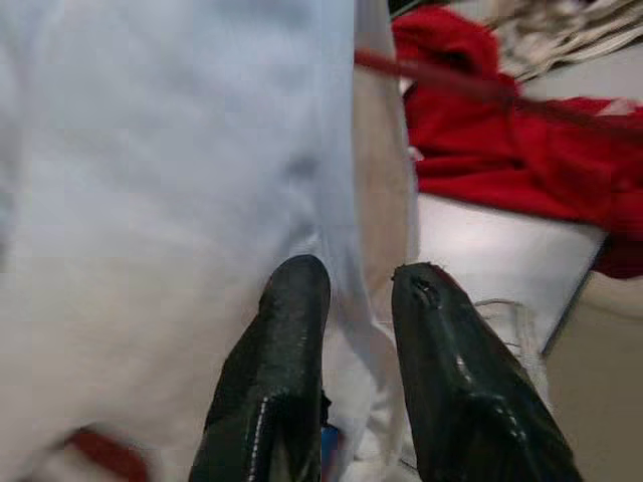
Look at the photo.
In this image, the depth of pixel (580, 59) is roughly fifty-six centimetres.
In this image, the depth of pixel (426, 146) is roughly forty-six centimetres.
In this image, the depth of pixel (583, 153) is roughly thirty-six centimetres.
